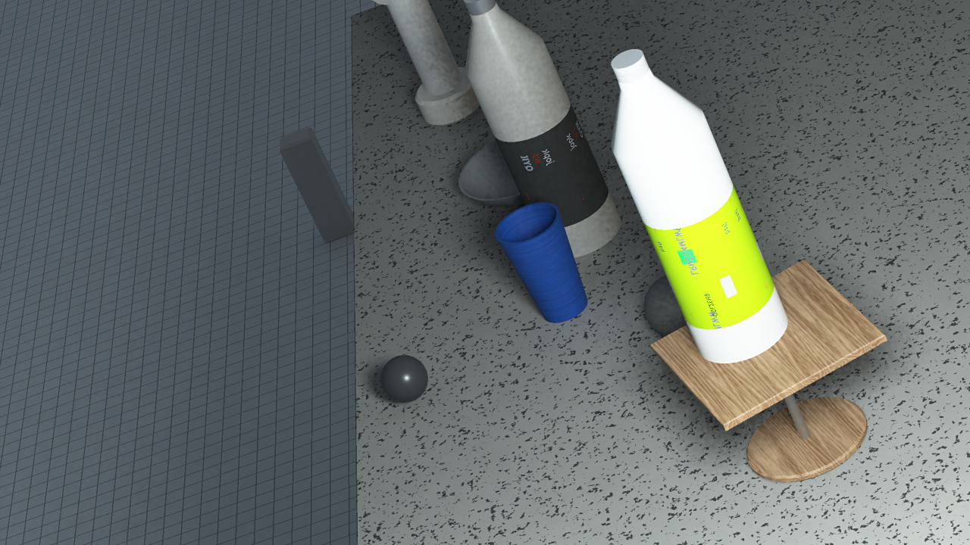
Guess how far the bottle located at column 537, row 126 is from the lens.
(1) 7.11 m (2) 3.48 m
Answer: 2
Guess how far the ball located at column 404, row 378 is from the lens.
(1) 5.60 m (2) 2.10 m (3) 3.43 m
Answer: 3
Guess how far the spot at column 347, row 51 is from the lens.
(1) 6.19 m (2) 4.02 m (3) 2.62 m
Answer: 1
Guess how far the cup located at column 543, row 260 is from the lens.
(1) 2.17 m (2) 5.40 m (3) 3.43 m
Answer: 3
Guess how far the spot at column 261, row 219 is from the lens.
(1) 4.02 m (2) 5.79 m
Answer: 2
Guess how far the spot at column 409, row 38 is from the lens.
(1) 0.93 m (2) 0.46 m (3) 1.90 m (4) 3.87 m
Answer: 4
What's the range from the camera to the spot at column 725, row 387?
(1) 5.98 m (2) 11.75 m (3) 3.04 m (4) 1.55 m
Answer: 3
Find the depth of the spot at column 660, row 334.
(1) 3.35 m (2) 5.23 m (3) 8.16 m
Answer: 1
